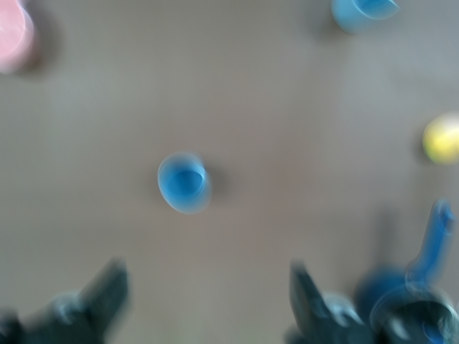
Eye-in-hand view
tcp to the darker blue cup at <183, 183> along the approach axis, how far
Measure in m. 0.400 m
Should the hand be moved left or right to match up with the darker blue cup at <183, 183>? Left
